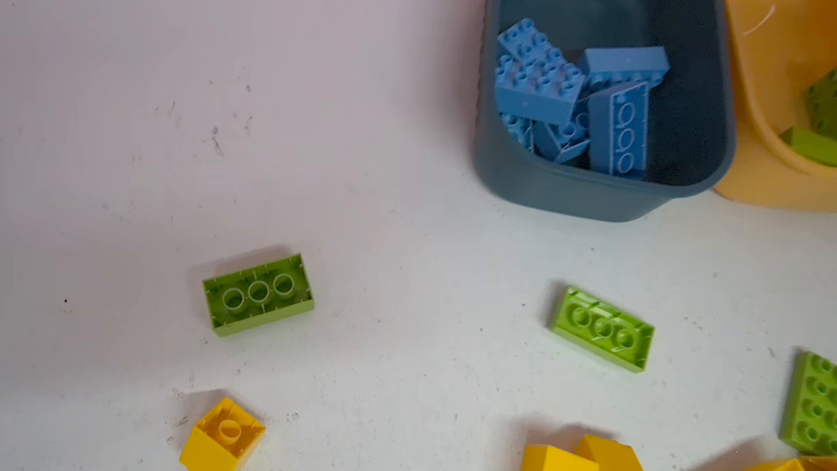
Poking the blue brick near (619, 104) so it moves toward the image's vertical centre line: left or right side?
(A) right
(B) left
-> (A)
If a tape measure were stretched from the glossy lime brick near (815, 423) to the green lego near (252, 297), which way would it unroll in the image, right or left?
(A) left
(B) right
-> (A)
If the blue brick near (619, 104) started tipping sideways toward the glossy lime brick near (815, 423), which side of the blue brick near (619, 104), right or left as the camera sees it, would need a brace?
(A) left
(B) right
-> (B)
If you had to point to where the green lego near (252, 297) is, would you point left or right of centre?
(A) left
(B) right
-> (A)
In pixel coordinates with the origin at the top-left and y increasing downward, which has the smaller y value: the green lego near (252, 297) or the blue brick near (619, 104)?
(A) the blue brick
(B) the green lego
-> (A)
